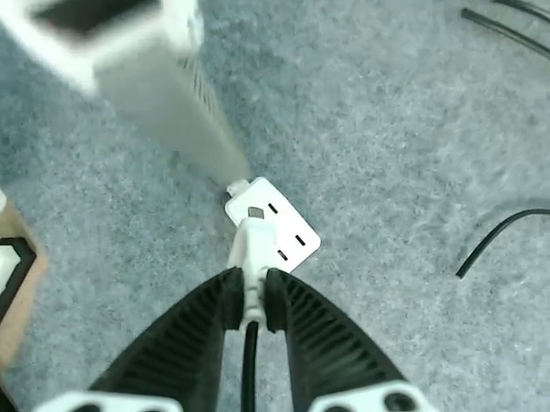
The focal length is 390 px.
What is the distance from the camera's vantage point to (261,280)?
130 mm

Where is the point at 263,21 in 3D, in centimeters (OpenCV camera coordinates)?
(-1.2, -10.8, 22.6)

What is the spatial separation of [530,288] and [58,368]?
264 mm

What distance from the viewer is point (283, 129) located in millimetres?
221

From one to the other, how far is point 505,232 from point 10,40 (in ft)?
0.980

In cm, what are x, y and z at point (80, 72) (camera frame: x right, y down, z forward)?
(-5.0, -3.3, 9.5)

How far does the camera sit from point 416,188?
0.744ft

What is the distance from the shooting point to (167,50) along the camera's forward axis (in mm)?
91

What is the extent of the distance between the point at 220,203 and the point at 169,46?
128 millimetres

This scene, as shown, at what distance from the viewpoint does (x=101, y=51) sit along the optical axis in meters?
0.092

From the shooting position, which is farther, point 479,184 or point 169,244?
point 479,184

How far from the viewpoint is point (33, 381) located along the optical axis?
0.194 metres

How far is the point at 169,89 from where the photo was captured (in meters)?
0.099

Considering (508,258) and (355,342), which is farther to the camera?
(508,258)

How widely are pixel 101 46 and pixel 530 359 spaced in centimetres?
26.2

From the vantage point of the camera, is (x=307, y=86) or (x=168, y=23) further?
(x=307, y=86)

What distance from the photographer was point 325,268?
217 millimetres
